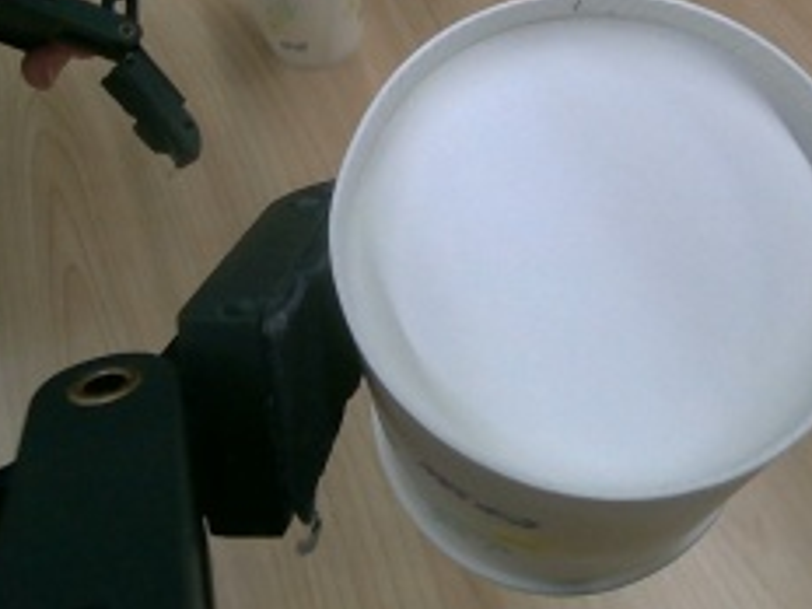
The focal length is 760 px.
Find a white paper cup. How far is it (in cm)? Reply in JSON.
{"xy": [603, 299], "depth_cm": 7.9}
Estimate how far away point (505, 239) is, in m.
0.082
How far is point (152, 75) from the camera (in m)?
0.261
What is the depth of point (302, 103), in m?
0.412
